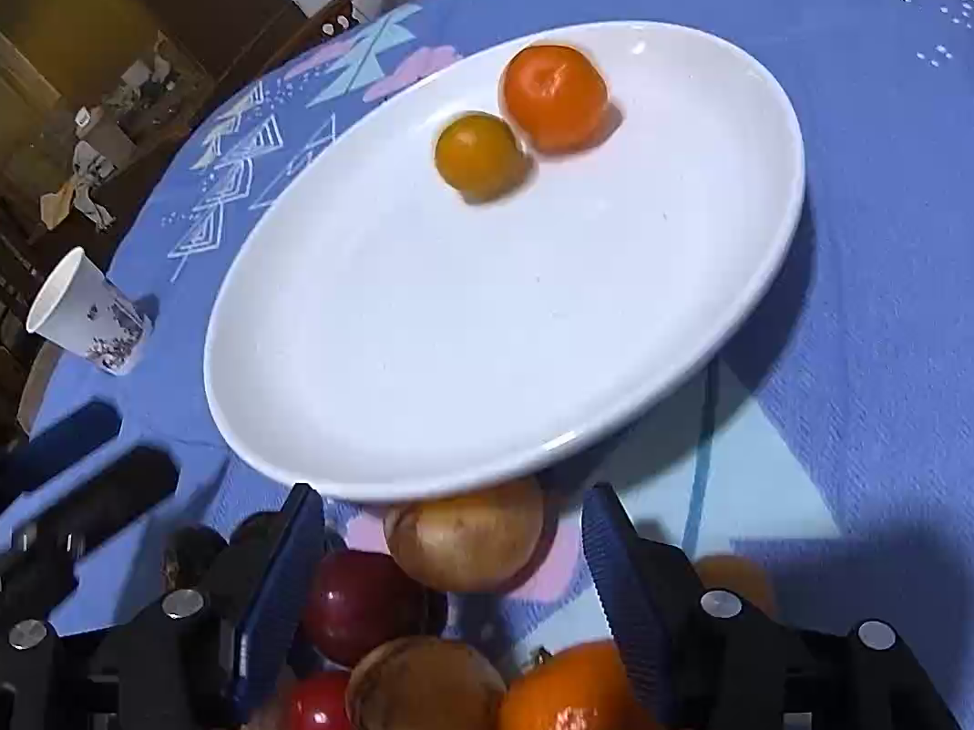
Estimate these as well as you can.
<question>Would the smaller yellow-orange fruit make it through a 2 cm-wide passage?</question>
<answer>no</answer>
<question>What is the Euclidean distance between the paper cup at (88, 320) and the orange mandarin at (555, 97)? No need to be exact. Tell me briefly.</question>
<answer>Around 33 cm, point to point.</answer>
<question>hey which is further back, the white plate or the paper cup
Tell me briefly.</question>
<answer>Looks like the paper cup.</answer>
